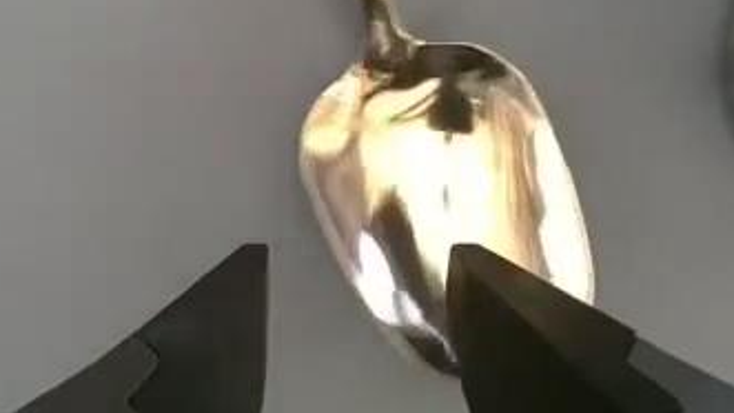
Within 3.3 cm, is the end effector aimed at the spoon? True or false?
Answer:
true
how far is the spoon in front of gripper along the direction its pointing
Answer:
0.9 cm
